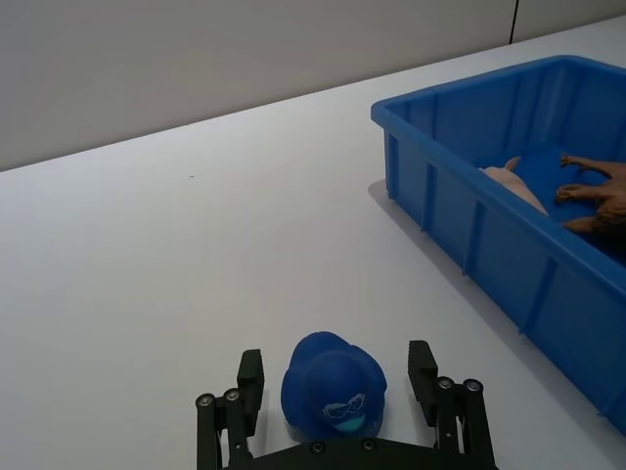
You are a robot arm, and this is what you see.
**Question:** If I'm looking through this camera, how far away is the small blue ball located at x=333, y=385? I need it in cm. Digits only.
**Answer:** 13.8

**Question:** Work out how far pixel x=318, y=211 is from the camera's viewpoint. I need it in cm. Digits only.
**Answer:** 29.1

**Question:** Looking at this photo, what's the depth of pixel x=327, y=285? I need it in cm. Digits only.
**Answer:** 23.5

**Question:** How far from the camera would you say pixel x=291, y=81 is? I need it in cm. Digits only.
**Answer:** 49.3

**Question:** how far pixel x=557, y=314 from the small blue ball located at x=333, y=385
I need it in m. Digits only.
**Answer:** 0.105

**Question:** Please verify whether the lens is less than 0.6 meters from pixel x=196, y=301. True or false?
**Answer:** True.

